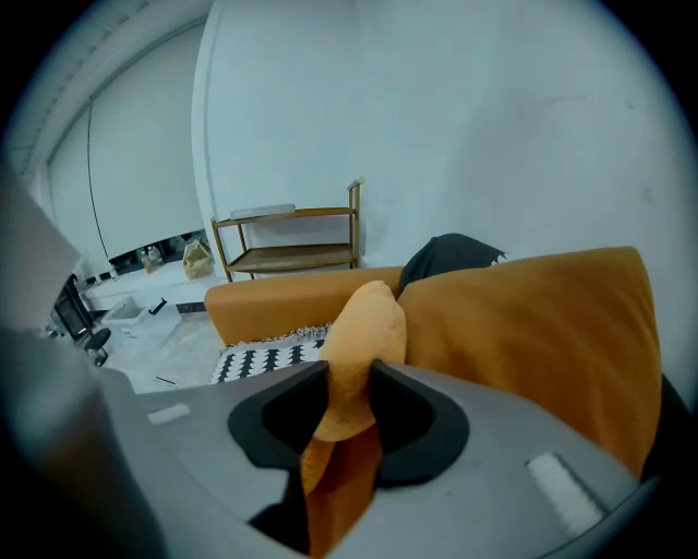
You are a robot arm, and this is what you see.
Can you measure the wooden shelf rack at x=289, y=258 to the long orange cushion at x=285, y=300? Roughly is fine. 50 cm
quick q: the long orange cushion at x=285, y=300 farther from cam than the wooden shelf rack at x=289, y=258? no
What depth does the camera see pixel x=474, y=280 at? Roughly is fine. 18 cm
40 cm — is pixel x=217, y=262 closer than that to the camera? no
